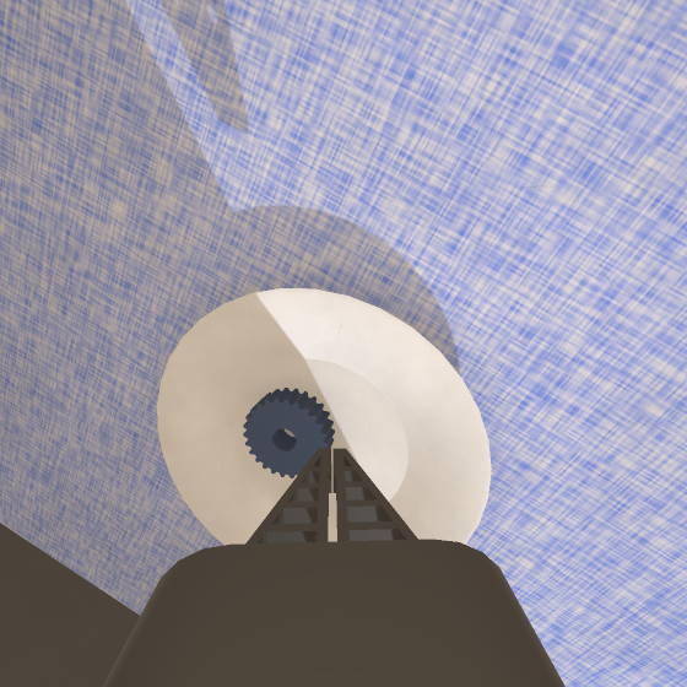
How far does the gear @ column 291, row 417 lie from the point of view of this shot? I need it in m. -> roughly 0.211 m
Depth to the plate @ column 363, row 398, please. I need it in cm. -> roughly 21.4 cm
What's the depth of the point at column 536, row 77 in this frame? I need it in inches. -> roughly 6.1 in
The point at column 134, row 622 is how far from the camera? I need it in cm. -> roughly 52.2 cm
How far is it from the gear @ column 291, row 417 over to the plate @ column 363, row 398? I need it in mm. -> roughly 44 mm
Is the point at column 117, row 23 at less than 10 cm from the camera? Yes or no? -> no
